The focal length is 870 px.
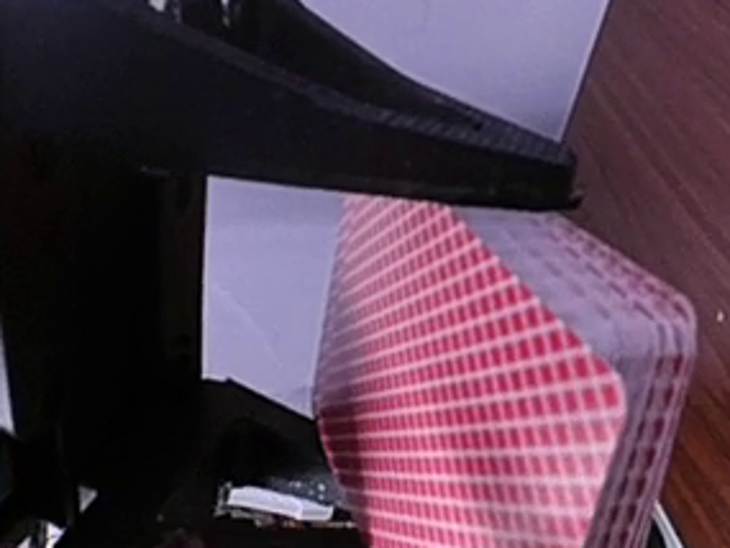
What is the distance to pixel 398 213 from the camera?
13.4 centimetres

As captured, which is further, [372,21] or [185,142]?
[372,21]

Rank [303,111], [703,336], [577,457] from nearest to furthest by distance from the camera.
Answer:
1. [577,457]
2. [303,111]
3. [703,336]

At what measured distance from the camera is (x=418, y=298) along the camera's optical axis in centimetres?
12.4

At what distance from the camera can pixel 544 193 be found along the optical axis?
11.6 centimetres

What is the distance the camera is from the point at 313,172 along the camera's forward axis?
112 millimetres

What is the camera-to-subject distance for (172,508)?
6.06 inches

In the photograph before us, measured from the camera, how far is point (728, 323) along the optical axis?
1.189 feet

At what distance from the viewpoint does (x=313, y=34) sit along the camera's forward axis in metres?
0.145

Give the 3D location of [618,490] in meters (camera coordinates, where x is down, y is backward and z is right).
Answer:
(0.023, -0.085, 0.025)

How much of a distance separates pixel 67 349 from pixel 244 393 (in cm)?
5.5

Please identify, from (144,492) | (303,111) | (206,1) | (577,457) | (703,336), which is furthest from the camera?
(703,336)

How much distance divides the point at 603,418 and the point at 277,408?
0.373 ft

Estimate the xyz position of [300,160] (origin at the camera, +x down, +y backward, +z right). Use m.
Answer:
(-0.014, -0.112, -0.008)

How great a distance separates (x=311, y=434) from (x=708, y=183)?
0.275 m

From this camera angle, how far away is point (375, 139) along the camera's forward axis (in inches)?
4.39

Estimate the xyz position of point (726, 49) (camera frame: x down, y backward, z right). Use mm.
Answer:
(-103, -369, 167)

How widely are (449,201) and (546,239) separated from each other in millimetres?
15

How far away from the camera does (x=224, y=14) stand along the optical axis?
13.6 centimetres

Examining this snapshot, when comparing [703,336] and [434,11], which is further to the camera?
[434,11]

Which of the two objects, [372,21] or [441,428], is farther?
[372,21]

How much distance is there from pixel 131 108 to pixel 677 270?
13.65 inches

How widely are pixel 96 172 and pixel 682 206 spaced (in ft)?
1.094
